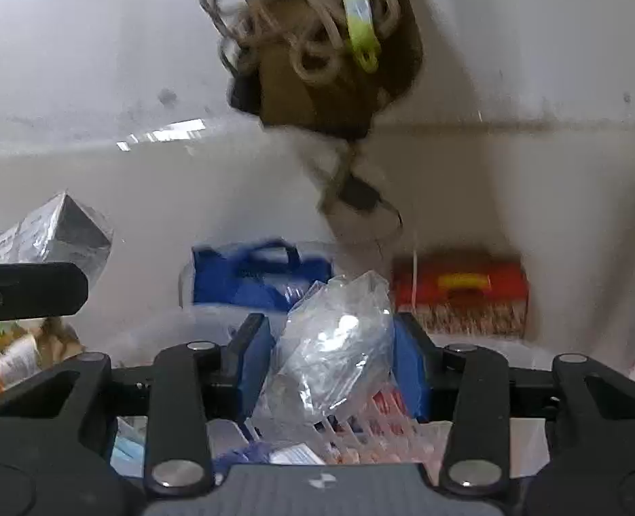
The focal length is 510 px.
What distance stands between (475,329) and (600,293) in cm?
31.1

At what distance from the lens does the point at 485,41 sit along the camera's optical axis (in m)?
0.850

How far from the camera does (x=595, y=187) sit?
2.992 feet

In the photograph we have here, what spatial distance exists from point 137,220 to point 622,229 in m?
1.004

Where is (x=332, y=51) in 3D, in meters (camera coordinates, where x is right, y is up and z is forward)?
(0.019, 0.269, 0.621)

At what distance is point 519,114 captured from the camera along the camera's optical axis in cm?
88.5

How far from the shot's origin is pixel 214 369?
0.350 feet

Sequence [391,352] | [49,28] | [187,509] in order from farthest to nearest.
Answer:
[49,28], [391,352], [187,509]

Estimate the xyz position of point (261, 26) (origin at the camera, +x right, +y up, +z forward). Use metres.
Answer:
(-0.081, 0.324, 0.655)

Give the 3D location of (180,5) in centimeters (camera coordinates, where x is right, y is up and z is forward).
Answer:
(-26.4, 47.4, 84.8)

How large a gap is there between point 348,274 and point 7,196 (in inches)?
29.61

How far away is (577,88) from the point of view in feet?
2.833

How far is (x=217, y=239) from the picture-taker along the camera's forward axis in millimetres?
963

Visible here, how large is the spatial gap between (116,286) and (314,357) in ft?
3.150

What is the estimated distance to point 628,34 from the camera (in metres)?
0.823

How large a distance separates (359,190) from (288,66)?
30.5 centimetres

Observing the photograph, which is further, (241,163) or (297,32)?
(241,163)

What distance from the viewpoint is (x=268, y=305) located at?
84.1 centimetres

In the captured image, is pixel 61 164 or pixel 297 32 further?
pixel 61 164

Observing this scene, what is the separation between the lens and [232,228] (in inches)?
37.66

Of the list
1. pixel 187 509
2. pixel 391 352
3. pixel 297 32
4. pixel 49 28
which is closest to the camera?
pixel 187 509

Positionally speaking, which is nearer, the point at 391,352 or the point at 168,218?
the point at 391,352

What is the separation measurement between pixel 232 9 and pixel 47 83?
18.53 inches
